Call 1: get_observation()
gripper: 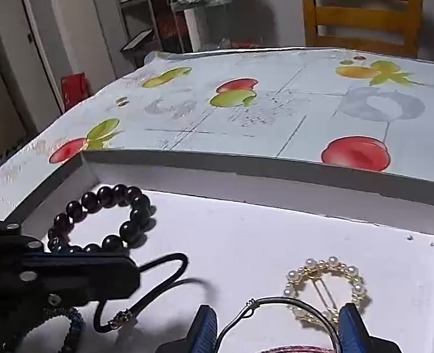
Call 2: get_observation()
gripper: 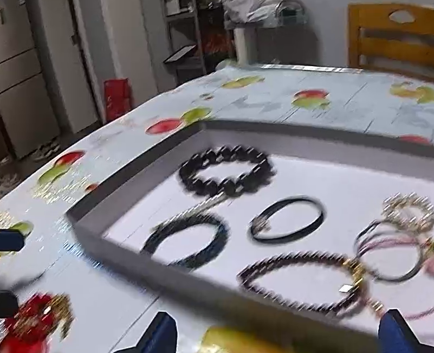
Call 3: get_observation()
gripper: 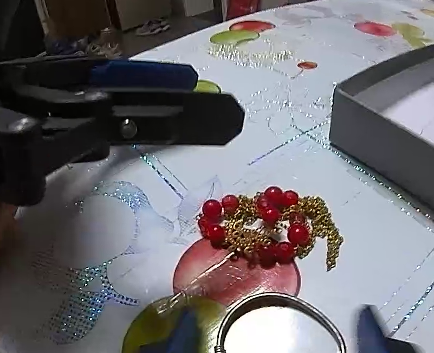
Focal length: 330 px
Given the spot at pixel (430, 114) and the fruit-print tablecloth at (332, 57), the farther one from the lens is the fruit-print tablecloth at (332, 57).
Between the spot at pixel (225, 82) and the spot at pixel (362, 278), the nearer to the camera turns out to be the spot at pixel (362, 278).
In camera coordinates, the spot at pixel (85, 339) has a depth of 123 millimetres.
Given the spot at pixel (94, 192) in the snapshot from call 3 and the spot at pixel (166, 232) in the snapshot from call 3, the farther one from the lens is the spot at pixel (94, 192) in the snapshot from call 3.
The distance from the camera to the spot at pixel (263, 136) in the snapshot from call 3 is 205 millimetres.
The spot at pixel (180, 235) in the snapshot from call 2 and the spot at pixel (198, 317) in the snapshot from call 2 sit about 79 millimetres from each other.
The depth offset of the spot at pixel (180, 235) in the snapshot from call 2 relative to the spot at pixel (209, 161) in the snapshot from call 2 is -90 millimetres.
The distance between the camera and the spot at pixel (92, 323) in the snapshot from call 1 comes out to 169 millimetres.
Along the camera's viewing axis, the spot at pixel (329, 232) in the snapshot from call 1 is 181 millimetres out.
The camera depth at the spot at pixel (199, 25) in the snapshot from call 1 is 1426 millimetres.
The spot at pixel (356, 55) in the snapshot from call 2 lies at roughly 1139 millimetres from the camera.
